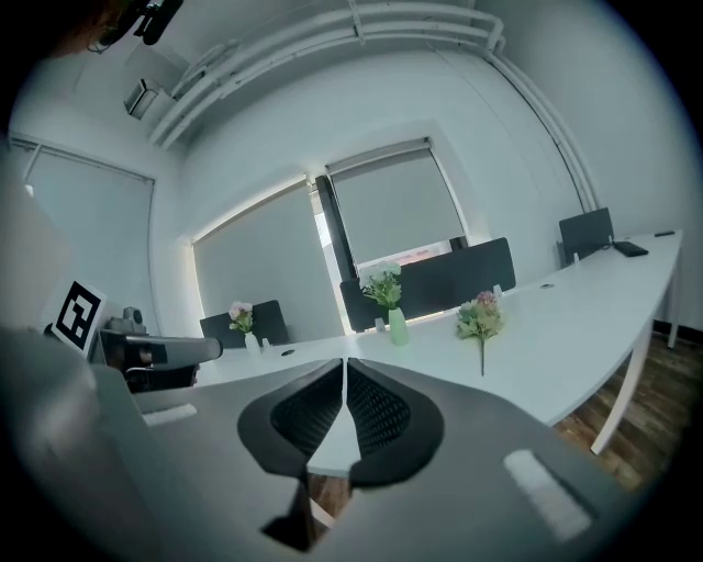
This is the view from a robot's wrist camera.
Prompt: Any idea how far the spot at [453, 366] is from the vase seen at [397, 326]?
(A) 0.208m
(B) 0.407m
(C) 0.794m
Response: A

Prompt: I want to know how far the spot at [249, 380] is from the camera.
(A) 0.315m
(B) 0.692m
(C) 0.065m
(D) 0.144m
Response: C

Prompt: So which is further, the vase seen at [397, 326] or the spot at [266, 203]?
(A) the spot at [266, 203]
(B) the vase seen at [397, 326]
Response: A

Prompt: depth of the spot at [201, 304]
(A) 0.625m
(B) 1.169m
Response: B

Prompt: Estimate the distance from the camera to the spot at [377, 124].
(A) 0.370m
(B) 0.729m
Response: B

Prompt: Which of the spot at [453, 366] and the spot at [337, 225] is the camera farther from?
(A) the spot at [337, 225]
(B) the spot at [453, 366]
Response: A

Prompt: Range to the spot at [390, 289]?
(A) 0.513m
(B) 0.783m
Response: A

